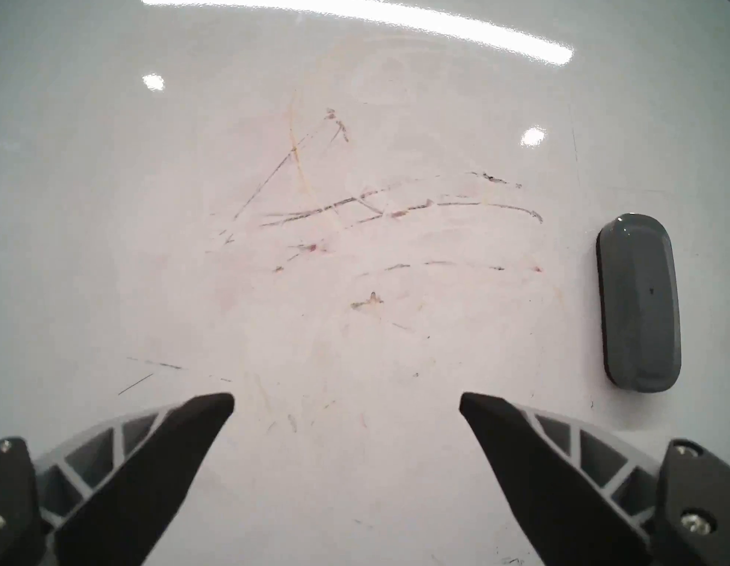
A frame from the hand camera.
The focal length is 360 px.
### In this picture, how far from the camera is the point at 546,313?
Roughly 0.247 metres.

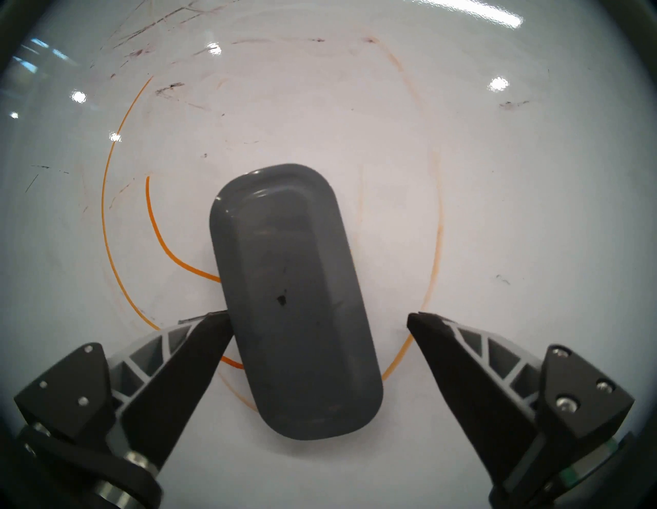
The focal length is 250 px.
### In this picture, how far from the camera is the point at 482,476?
Roughly 0.122 metres.

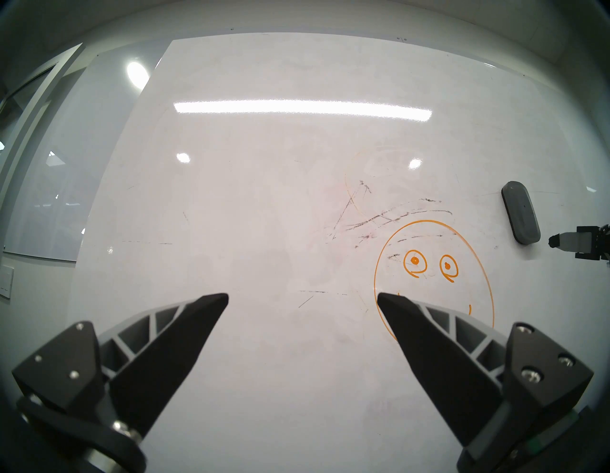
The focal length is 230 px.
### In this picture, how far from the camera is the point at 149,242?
Roughly 0.356 metres.

